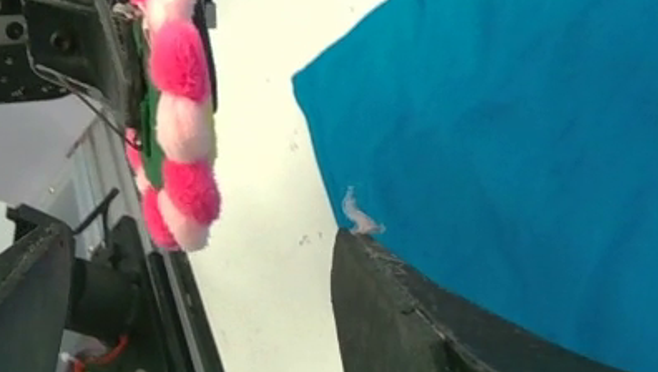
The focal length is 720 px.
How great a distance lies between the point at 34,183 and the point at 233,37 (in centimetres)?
35.3

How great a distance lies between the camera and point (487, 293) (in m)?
0.409

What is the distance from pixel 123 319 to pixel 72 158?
1.035 ft

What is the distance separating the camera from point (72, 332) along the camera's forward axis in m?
0.641

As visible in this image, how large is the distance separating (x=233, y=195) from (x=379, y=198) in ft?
0.533

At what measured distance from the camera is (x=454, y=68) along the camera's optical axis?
18.98 inches

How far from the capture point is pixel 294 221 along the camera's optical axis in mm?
539

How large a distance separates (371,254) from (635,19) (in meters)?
0.338

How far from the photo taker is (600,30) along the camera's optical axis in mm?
421

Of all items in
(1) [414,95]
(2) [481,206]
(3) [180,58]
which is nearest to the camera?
(3) [180,58]

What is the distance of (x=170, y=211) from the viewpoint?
0.521ft

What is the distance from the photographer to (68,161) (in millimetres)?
853

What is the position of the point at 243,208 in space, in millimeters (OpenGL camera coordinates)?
(-71, -18, -587)

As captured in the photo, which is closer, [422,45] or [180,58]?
[180,58]

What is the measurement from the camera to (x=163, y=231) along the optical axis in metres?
0.170

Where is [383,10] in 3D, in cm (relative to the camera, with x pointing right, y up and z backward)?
(3.8, 13.2, -55.0)

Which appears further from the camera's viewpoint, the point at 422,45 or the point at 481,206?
the point at 422,45

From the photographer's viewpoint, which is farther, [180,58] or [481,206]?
[481,206]

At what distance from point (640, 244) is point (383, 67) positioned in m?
0.226

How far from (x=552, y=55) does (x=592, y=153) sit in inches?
2.72

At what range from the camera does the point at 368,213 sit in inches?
19.26

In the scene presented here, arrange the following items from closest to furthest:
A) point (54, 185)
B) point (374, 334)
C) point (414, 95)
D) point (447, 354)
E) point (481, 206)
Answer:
1. point (447, 354)
2. point (374, 334)
3. point (481, 206)
4. point (414, 95)
5. point (54, 185)

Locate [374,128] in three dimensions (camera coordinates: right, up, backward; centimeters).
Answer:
(2.9, 4.0, -51.2)
